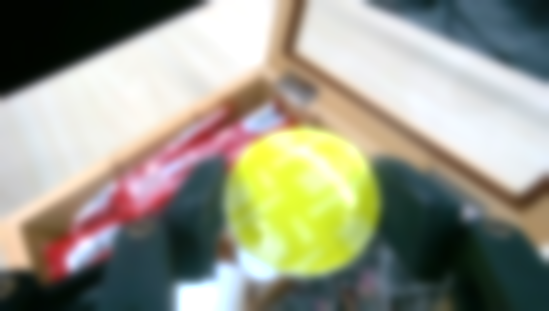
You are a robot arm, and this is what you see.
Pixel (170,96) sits 35.0cm from the camera.
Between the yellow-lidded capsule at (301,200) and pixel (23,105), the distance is 43.9cm.
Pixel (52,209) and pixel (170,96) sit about 19.3cm from each other.
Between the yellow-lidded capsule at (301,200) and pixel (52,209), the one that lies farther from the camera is pixel (52,209).
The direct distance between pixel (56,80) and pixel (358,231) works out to 46.1cm.
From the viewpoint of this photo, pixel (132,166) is 21.4cm away.
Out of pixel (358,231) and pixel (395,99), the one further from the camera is pixel (395,99).
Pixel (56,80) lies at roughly 38.4cm from the camera.
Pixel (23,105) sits 36.0cm from the camera.
